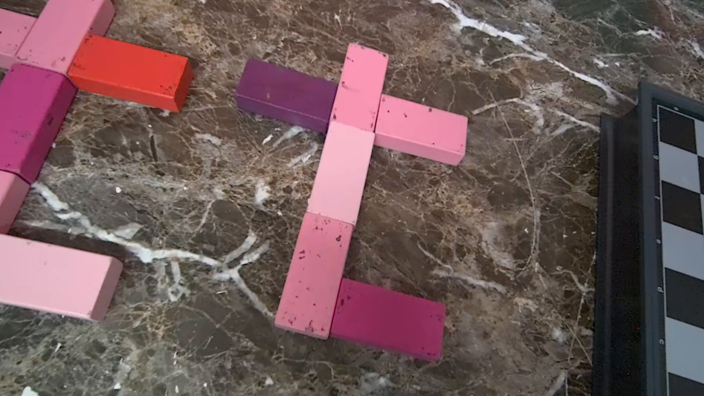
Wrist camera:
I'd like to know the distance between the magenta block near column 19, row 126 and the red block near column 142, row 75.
0.067 meters.
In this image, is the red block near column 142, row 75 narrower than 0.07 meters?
Yes.
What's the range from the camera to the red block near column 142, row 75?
0.231 meters.
